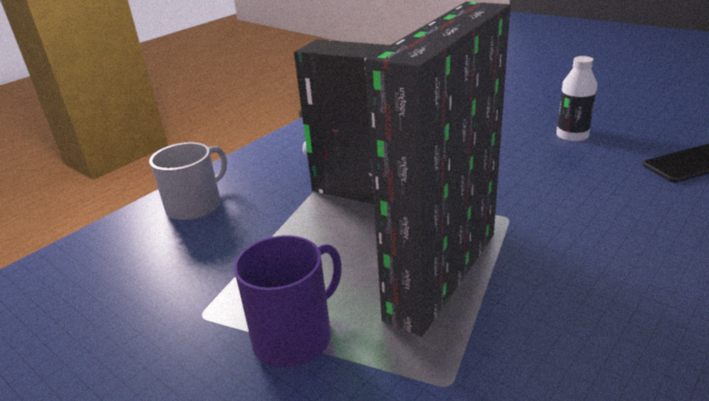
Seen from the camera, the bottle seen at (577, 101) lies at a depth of 95.4 centimetres.
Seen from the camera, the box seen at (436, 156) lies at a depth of 53.1 centimetres.
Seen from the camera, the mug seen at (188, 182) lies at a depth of 83.2 centimetres.
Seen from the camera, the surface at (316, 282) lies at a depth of 56.6 centimetres.
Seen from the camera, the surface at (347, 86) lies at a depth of 77.4 centimetres.
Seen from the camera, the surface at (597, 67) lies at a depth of 129.4 centimetres.
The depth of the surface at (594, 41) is 145.6 centimetres.
